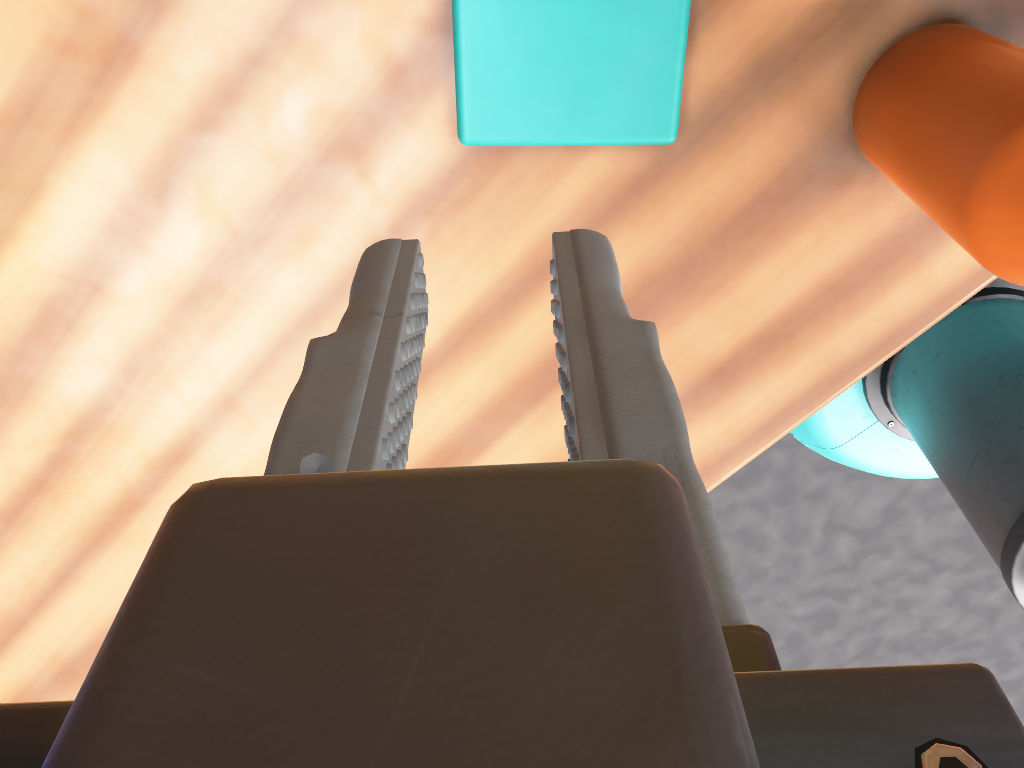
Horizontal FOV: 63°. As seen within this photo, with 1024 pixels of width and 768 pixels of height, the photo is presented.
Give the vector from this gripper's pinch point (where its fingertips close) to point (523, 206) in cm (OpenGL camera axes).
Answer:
(1.0, 5.5, -19.9)

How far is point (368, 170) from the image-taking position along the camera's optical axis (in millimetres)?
358

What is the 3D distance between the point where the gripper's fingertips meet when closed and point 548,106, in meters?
0.190

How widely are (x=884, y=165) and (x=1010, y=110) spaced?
0.070 metres

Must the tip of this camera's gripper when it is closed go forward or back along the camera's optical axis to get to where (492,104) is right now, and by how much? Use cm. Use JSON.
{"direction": "forward", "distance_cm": 16.6}

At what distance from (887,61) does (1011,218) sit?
0.358 ft

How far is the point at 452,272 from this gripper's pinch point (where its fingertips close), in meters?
0.220

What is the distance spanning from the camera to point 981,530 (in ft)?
2.126

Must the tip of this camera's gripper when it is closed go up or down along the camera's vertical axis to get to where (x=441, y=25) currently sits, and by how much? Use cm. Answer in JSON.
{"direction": "up", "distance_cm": 11.7}

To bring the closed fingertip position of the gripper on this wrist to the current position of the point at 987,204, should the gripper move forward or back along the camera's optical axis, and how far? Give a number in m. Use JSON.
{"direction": "forward", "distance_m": 0.079}

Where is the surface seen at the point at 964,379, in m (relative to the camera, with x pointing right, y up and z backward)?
(0.373, 0.004, -0.694)

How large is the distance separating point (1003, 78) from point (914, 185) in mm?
42

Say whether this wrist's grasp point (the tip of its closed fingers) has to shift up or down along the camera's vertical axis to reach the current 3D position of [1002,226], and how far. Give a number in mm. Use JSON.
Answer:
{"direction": "up", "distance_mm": 24}

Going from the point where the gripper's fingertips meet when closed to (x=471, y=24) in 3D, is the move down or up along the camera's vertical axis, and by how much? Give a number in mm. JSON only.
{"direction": "up", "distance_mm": 114}

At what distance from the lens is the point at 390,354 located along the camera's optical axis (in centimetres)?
12.6

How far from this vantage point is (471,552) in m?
0.045

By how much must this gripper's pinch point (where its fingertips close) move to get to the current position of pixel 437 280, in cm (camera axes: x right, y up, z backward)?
(-2.9, 2.5, -21.9)

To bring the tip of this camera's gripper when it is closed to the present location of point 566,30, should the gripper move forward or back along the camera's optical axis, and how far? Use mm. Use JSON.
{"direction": "forward", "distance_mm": 151}

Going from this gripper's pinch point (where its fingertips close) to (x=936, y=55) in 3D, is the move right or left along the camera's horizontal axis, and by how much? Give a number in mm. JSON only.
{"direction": "right", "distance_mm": 155}

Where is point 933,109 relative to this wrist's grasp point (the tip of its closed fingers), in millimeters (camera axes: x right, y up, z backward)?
(145, 69, -113)
